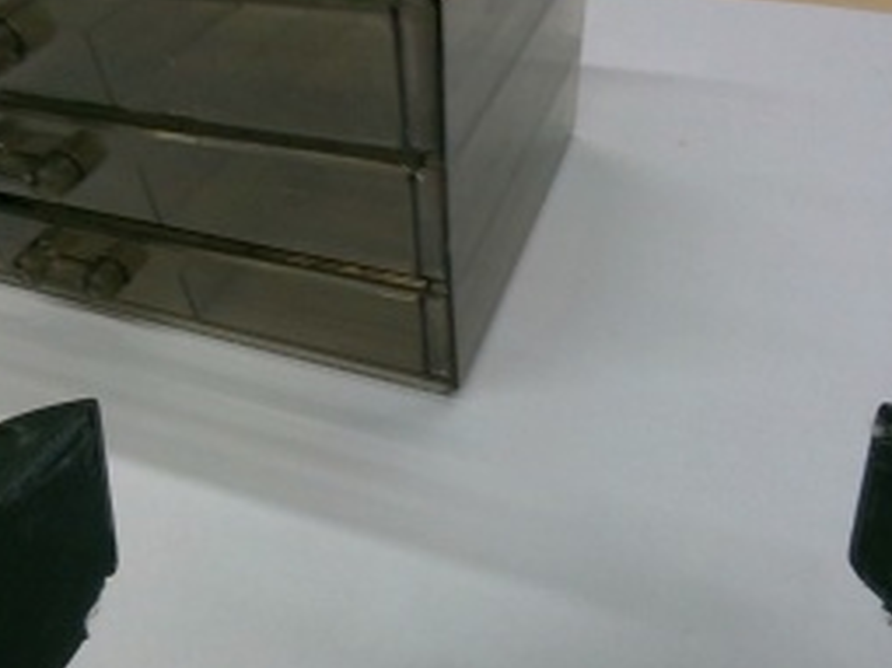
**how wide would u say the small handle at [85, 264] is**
~17 mm

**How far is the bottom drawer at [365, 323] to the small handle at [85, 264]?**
~85 mm

